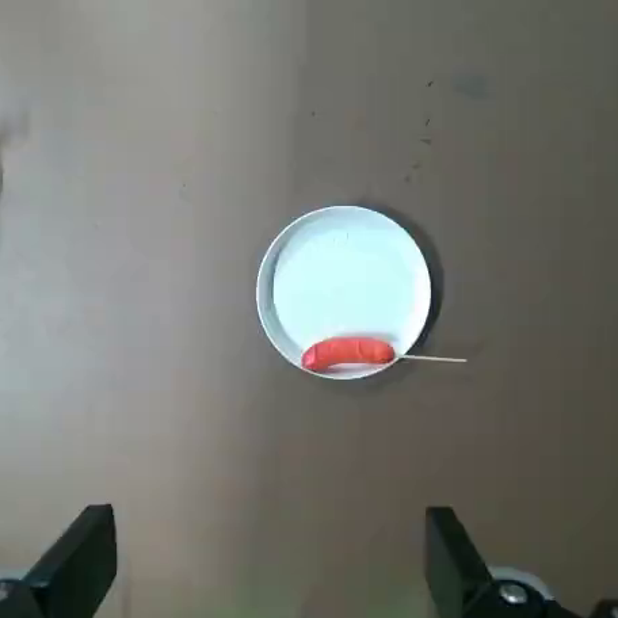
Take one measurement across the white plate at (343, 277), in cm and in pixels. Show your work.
Actual size ≈ 18.3 cm
Edge pixels: (257, 295), (427, 272)
Size in pixels = √((427 − 257)² + (295 − 272)²) = 172 px
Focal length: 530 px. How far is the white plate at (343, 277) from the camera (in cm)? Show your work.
Depth = focal length × actual size ÷ size in pixels = 530 × 18.3 ÷ 172 = 56.4 cm
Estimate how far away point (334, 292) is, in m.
0.57
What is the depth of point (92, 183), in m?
0.56
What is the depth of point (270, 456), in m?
0.61
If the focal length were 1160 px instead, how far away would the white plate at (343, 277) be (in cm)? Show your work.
Depth = focal length × actual size ÷ size in pixels = 1160 × 18.3 ÷ 172 = 123.4 cm
